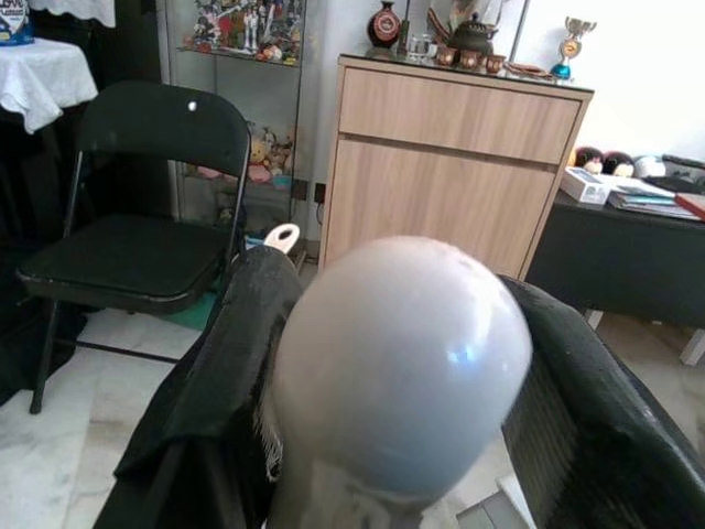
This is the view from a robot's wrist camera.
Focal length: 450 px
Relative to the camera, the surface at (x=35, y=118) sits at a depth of 103.6 cm.
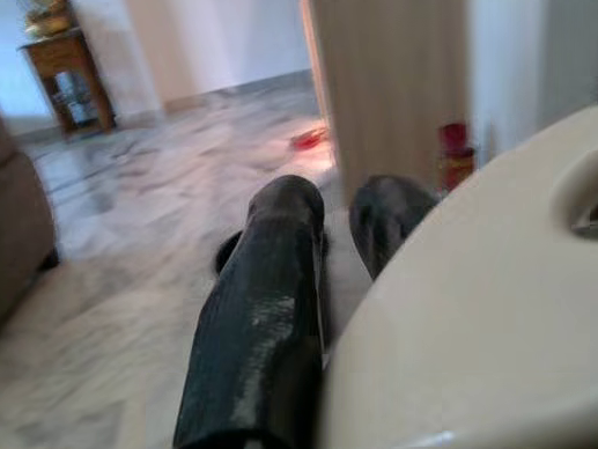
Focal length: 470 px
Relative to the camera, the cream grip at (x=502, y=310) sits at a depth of 6.7 cm.
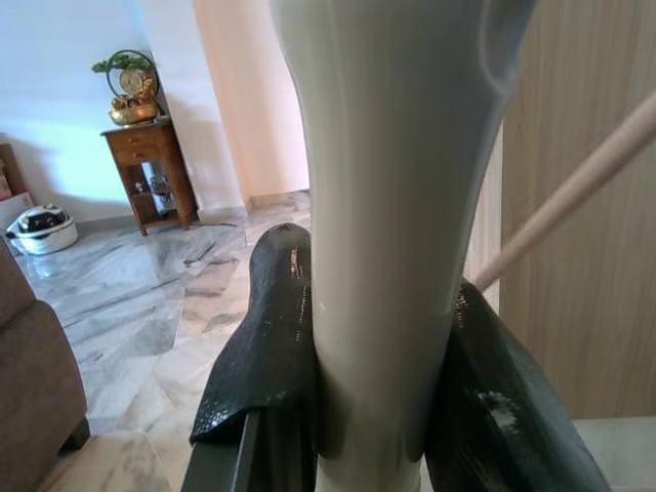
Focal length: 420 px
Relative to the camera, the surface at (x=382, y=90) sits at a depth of 5.7 cm.
